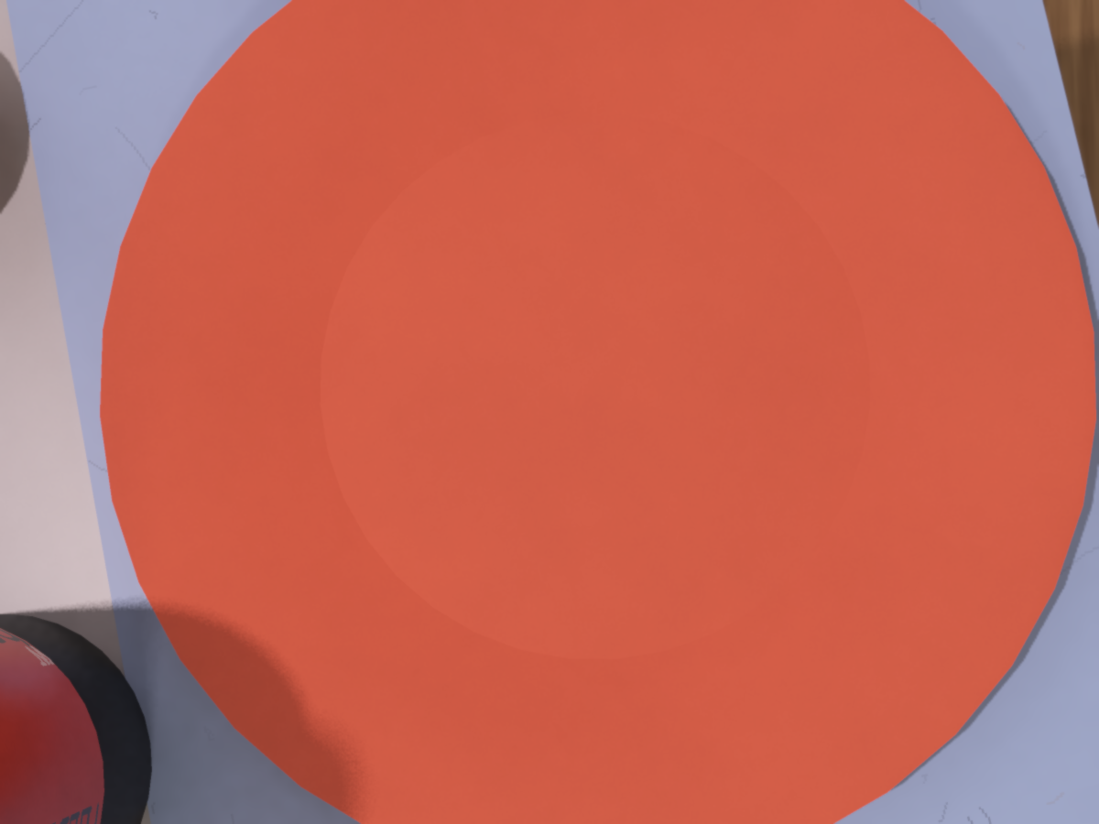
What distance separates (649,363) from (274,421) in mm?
94

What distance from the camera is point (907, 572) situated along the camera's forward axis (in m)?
0.39

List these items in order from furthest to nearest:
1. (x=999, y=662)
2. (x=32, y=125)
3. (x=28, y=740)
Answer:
(x=32, y=125) → (x=999, y=662) → (x=28, y=740)

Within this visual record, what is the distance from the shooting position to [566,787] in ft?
1.27

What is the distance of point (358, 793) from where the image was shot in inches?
15.06

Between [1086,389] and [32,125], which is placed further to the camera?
[32,125]

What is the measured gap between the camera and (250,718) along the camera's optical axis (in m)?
0.38

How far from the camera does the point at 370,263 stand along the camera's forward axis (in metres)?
0.41

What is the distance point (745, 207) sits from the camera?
1.344 feet

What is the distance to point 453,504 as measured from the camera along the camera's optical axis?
1.325 ft

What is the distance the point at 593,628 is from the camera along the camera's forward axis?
0.40 meters

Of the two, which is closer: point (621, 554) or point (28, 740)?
point (28, 740)

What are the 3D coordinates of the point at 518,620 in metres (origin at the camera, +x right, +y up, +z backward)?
(-0.008, -0.051, -0.401)

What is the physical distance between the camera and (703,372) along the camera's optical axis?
1.331ft

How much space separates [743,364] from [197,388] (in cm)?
13.4

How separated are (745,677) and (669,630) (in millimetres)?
22

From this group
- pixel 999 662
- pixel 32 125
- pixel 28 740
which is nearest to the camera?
pixel 28 740

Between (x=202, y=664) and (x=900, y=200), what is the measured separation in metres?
0.20

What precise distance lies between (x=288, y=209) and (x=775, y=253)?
0.12m

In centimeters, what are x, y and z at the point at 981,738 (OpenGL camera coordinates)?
(10.5, -8.0, -39.9)

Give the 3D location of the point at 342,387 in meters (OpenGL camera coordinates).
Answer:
(-0.052, 0.006, -0.408)

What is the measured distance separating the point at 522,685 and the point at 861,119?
162 mm
